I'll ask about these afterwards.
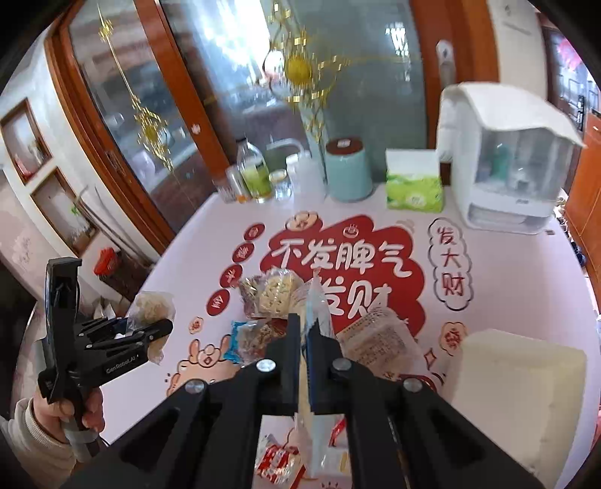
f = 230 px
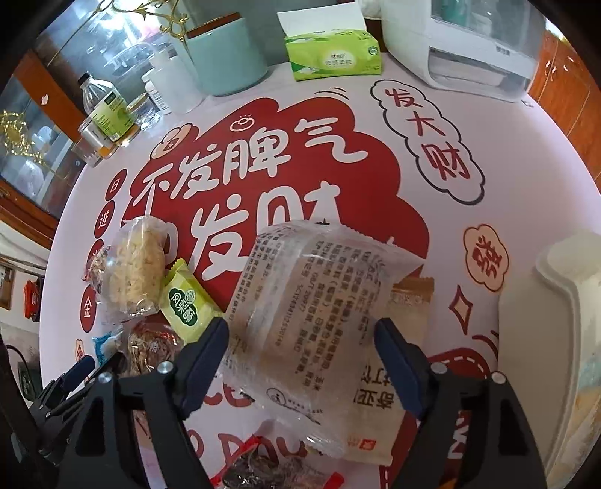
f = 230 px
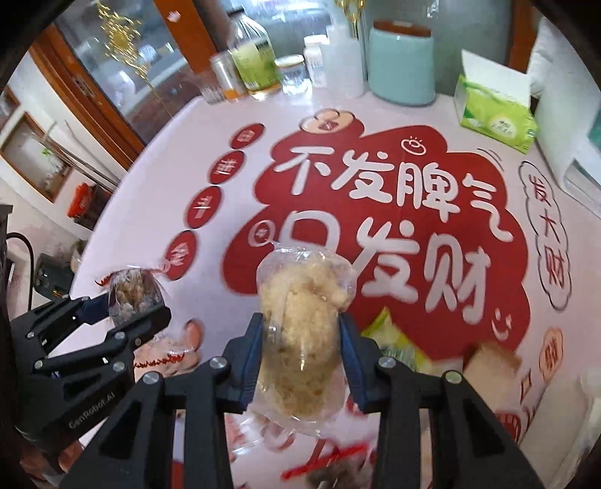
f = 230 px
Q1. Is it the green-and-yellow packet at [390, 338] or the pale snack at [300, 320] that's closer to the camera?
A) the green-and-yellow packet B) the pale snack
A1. B

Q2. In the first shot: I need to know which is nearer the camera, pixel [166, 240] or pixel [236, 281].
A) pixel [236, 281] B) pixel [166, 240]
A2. A

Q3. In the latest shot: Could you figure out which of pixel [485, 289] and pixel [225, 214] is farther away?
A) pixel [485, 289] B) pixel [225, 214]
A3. B

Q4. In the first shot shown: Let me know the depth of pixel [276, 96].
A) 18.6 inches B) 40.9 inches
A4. A

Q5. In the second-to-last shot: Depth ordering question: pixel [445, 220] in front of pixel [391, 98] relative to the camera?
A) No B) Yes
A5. B

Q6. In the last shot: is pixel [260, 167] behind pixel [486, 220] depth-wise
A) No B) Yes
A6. B

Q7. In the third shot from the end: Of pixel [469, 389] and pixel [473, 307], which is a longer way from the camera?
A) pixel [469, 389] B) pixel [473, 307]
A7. B

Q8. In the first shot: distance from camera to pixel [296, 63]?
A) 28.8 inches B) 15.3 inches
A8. B

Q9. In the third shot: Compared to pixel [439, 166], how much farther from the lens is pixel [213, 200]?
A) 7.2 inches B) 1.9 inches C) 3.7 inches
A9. B

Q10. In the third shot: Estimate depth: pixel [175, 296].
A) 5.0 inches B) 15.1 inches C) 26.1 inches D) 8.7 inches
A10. D

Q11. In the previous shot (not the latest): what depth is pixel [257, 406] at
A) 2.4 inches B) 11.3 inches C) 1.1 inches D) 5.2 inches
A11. D

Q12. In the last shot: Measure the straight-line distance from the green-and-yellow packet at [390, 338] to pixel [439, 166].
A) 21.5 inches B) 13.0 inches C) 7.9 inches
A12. C

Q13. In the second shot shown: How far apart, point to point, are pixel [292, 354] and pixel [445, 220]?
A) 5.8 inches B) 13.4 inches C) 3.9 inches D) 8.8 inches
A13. A

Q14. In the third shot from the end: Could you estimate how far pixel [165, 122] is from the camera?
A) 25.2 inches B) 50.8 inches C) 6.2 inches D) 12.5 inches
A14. A

